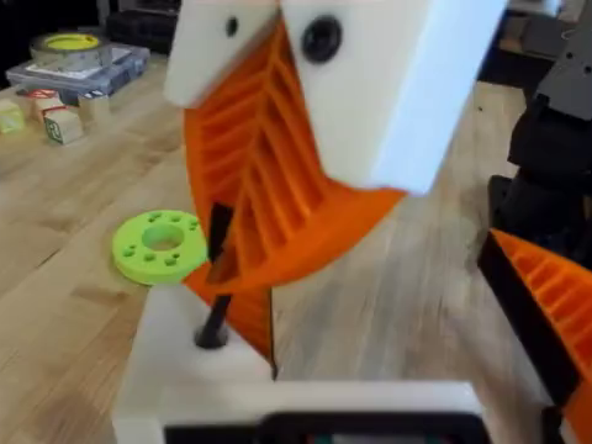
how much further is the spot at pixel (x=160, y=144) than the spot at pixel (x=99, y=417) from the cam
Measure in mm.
288 millimeters
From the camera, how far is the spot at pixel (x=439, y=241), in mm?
469 millimeters
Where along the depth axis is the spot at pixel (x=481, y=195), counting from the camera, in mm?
550 millimeters
